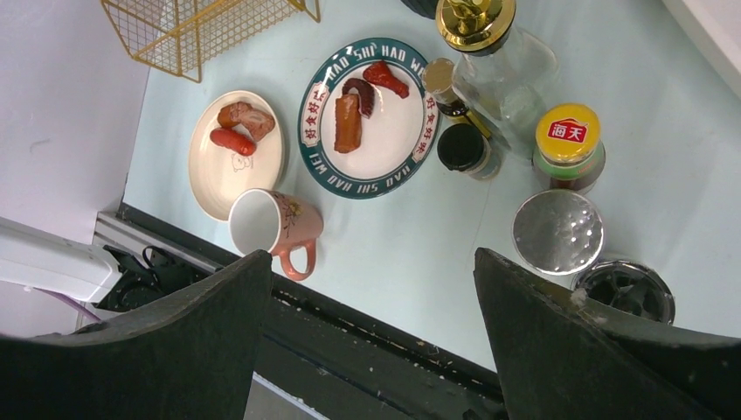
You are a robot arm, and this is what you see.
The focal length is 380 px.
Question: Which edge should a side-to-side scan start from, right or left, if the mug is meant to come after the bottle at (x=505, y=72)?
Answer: right

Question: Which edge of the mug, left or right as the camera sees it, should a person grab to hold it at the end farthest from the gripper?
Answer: left

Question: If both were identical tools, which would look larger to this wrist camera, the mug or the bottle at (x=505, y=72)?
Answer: the bottle

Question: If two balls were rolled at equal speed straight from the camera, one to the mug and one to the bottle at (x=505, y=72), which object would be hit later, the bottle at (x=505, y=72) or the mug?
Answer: the mug

